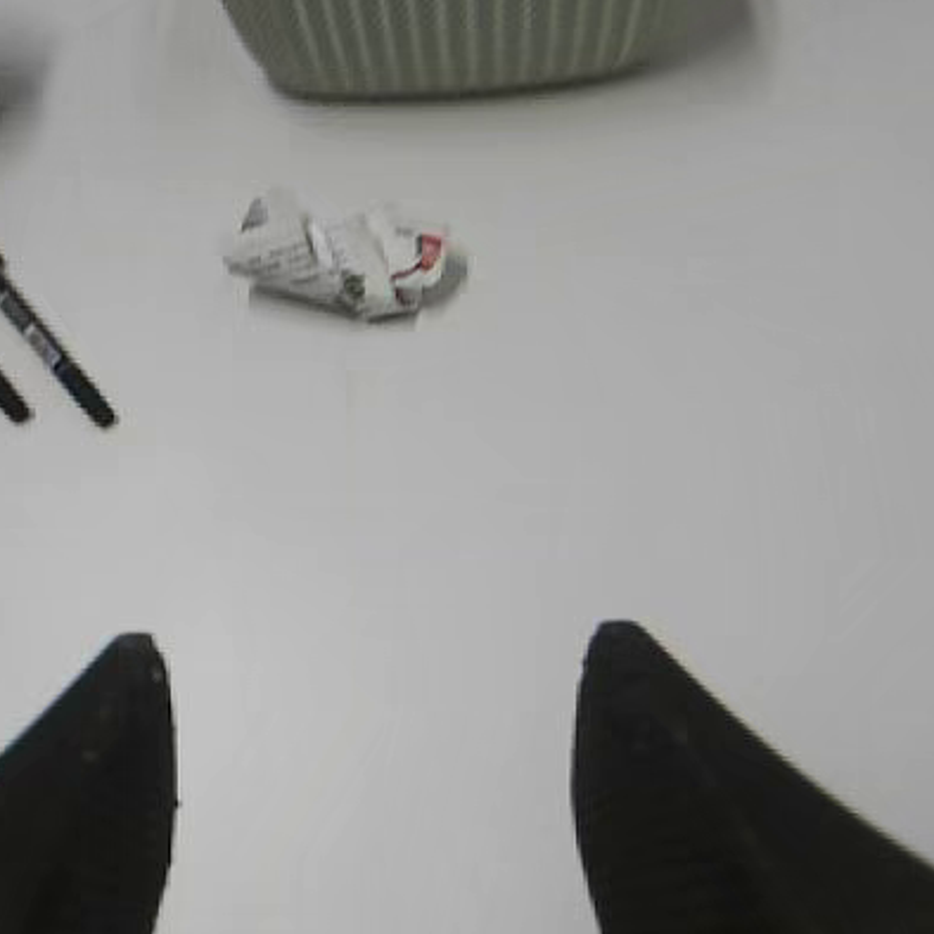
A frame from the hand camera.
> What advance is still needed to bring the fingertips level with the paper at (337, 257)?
12.1 inches in the pointing direction.
